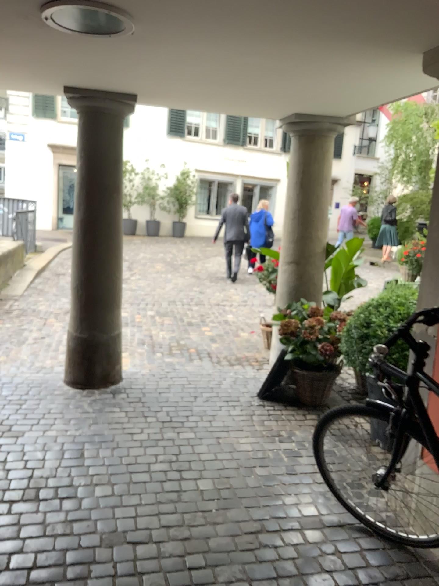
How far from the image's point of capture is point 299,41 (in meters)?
2.13

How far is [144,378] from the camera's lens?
13.3 feet

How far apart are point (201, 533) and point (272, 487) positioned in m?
0.54

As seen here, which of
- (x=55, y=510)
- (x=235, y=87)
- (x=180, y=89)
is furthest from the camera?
(x=180, y=89)

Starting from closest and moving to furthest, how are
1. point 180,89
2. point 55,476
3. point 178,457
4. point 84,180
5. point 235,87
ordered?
point 55,476 → point 178,457 → point 235,87 → point 180,89 → point 84,180

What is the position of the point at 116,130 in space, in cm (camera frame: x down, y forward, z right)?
(-115, 361, -75)

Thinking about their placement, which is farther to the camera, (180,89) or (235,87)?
(180,89)

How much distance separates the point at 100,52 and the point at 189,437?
223 cm

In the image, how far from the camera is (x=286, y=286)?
406 cm

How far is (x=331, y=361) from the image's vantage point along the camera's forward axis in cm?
357

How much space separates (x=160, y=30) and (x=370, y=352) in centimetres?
202

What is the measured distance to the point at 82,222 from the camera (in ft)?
11.9

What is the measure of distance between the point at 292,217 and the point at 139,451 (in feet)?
7.16

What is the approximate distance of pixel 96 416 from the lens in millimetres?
3229

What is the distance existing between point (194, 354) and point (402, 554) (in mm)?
2809

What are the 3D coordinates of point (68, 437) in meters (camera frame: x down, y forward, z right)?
(0.90, 2.92, -0.90)

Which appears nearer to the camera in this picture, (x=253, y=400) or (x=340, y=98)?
(x=340, y=98)

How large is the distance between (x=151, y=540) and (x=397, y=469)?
111 cm

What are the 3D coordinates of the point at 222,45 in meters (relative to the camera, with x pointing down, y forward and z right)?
(-1.11, 2.26, 0.01)

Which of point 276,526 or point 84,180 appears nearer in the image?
point 276,526

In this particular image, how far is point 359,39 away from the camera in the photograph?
2047 millimetres

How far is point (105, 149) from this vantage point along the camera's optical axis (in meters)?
3.57

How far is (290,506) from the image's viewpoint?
239 cm
